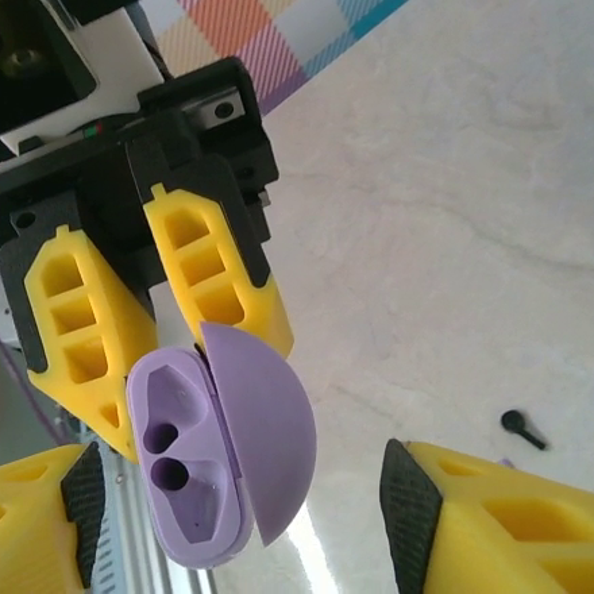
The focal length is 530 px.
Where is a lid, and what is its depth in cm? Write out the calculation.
Location: (261, 394)
Edge pixels: (242, 331), (298, 510)
Span in pixels = sqrt((298 - 242)^2 + (510 - 331)^2) = 188 px
True span ≈ 3.6 cm
Depth = focal length * true span / span in pixels = 530 * 3.6 / 188 = 10.1 cm
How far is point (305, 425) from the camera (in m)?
0.107
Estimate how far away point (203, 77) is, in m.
0.158
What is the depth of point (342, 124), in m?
0.651
